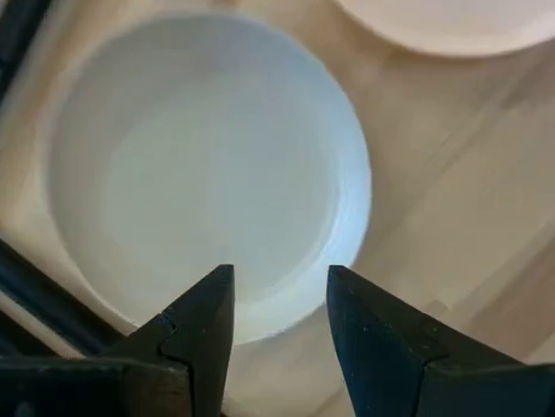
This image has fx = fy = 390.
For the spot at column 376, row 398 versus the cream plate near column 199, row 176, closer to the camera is the spot at column 376, row 398.
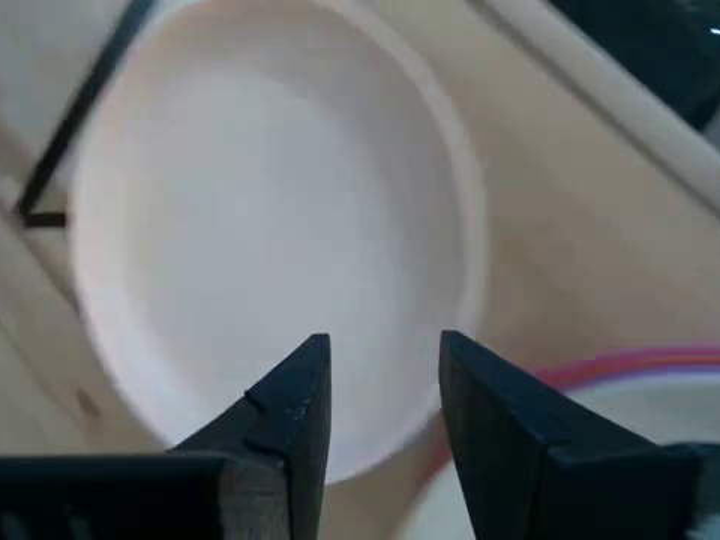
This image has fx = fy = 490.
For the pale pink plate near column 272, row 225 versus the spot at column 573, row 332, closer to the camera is the spot at column 573, row 332.
